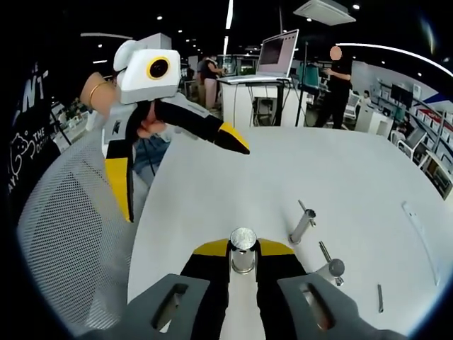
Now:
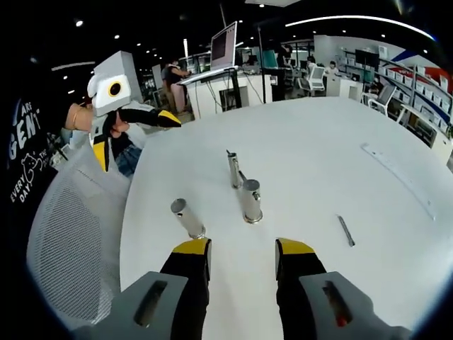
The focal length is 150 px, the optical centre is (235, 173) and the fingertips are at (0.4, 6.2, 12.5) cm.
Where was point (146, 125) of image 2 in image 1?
[190, 133]
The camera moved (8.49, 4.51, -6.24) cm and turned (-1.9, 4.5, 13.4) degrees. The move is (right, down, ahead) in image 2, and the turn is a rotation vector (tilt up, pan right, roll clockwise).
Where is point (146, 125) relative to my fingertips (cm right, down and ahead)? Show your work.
Match in image 1: (190, 133)
Lens distortion: too large to triangulate
Depth ≈ 23.7 cm
Right of the camera ≈ -16.9 cm
Down from the camera ≈ -9.1 cm
From the fingertips = (right, down, depth) − fingertips = (-16.9, -9.1, 23.7) − (0.4, 6.2, 12.5) = (-17.3, -15.3, 11.2) cm
Between the fingers? no
